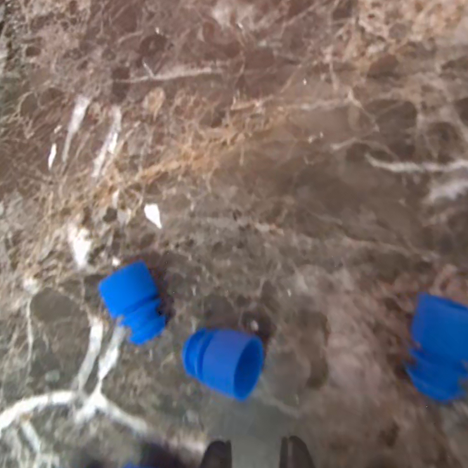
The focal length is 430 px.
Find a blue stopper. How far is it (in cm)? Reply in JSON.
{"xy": [224, 356], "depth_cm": 11.2}
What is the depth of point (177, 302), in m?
0.134
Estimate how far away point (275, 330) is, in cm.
12.2
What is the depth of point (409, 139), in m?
0.116
